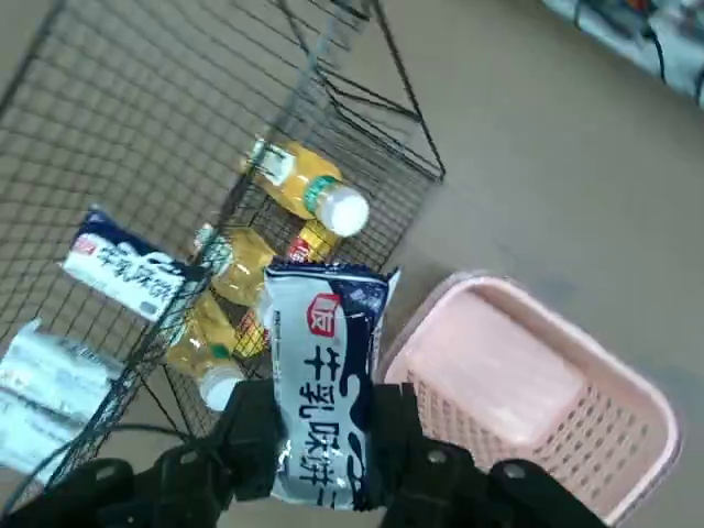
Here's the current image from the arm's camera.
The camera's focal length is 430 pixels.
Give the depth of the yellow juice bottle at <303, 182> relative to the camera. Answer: 15.0 inches.
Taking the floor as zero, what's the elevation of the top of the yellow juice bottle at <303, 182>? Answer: 10.5 inches.
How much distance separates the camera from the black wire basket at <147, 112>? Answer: 25.2 inches.
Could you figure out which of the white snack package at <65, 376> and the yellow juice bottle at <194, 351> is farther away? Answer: The yellow juice bottle.
